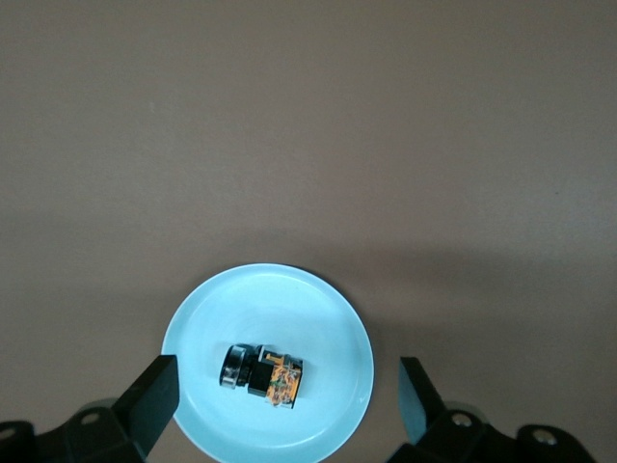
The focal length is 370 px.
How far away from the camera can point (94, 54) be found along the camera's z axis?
34.2cm

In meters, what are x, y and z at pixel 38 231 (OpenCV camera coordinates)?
(-0.258, -0.004, 0.350)

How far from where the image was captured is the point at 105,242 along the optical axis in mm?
347

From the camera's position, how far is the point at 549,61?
1.060ft

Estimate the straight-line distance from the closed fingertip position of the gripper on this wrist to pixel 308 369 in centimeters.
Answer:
18.4

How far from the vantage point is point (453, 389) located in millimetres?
336

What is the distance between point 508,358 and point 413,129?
222mm

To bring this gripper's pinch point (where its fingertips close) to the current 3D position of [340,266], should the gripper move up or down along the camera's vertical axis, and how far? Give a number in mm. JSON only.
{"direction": "up", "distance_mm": 34}

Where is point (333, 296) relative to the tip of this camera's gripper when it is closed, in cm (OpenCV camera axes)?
(2.9, -0.9, 16.2)

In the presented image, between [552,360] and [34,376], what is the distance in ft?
1.58

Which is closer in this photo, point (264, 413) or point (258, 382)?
point (258, 382)

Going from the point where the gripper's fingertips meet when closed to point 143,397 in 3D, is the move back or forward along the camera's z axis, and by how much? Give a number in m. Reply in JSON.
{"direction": "back", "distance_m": 0.045}

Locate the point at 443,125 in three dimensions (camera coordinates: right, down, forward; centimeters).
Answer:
(11.7, -9.7, 32.9)

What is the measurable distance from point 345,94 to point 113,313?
0.967 ft

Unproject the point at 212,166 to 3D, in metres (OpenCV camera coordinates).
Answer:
(-0.090, -0.063, 0.340)

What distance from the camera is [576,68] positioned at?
322 millimetres

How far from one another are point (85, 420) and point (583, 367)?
0.39 meters

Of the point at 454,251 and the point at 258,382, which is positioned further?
the point at 454,251

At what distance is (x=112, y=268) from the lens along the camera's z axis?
13.68 inches

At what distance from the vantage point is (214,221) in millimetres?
342

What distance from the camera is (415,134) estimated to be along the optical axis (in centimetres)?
33.1

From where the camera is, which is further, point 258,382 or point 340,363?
point 340,363

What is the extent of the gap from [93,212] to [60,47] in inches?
6.12

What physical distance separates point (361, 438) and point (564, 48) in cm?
39.1

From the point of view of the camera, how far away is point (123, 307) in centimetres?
34.8
